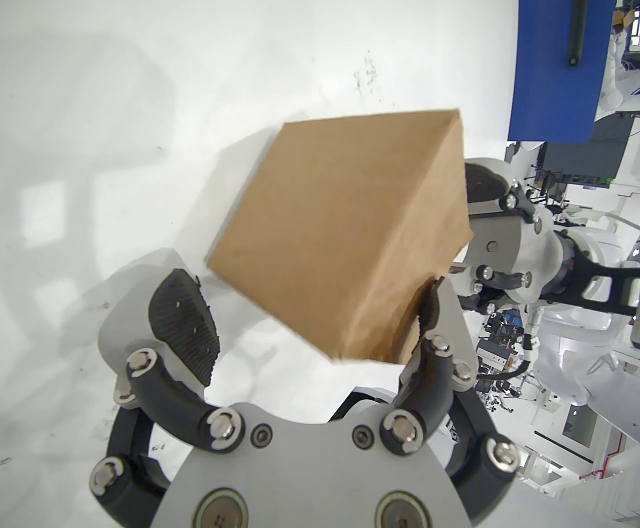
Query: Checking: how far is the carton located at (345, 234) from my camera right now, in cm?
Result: 8.1 cm.
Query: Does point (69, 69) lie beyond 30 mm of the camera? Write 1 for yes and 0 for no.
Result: 1
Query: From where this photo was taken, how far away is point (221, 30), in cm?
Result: 9.0 cm.
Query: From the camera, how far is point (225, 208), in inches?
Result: 4.5 in.
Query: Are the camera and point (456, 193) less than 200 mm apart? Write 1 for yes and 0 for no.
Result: 1
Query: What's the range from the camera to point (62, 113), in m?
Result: 0.068 m.
